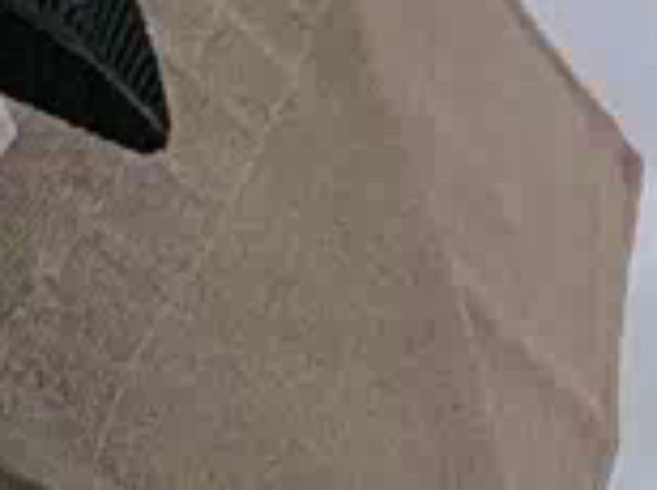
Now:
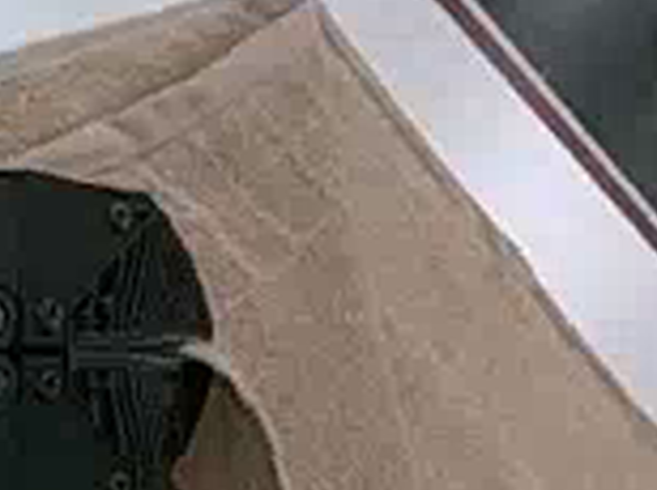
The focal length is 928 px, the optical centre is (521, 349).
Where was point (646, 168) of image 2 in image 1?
out of view
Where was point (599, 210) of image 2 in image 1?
out of view
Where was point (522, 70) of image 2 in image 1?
out of view
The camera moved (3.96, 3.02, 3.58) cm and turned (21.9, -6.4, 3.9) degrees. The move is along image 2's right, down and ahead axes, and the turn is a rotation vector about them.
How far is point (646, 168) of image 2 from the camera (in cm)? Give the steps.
Same point in image 1: out of view, so can't triangulate
Depth by eye: about 355.1 cm
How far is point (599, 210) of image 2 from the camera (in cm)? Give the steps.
Same point in image 1: out of view, so can't triangulate
Depth by eye: about 61.0 cm
